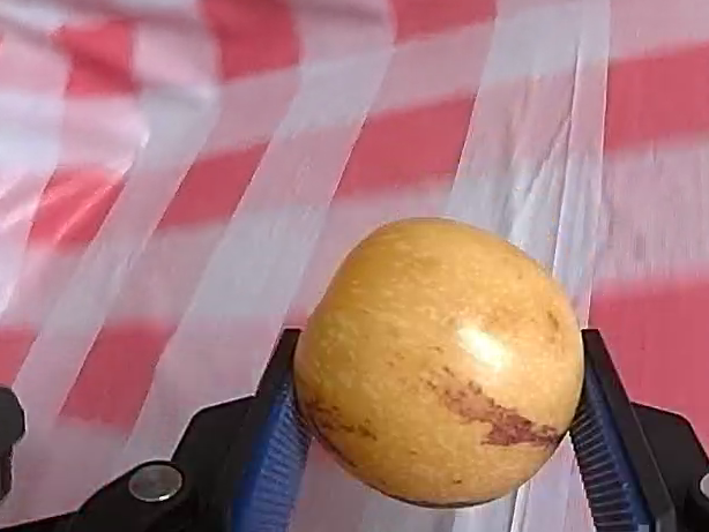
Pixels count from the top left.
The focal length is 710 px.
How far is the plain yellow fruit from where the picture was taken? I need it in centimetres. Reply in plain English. Roughly 9.4 cm from the viewpoint.
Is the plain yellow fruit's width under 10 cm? Yes.
